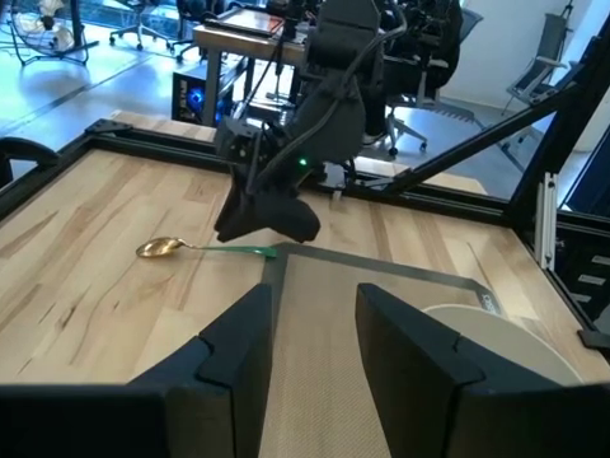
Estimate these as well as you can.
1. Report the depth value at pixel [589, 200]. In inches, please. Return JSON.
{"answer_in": 106.4}
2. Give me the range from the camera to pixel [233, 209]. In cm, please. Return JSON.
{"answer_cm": 41.0}
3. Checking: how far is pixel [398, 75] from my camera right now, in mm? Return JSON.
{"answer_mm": 2764}
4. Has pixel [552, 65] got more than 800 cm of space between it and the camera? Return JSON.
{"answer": false}
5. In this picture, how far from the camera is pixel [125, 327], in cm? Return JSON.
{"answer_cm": 38.2}
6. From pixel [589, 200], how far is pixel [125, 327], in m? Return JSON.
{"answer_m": 3.054}
